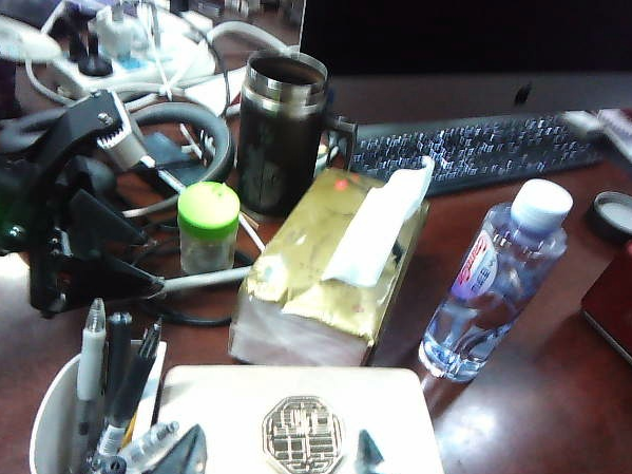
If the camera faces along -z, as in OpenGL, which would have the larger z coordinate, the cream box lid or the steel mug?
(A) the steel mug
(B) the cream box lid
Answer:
(B)
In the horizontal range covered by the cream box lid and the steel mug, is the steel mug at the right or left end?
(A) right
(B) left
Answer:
(B)
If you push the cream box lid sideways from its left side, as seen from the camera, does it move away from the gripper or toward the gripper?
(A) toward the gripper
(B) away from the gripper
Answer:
(B)
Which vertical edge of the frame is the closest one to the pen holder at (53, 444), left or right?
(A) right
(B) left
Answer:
(B)
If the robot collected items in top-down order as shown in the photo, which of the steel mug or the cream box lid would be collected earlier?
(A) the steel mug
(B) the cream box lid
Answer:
(A)
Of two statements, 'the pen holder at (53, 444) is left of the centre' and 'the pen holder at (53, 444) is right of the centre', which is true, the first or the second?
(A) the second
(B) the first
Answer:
(B)
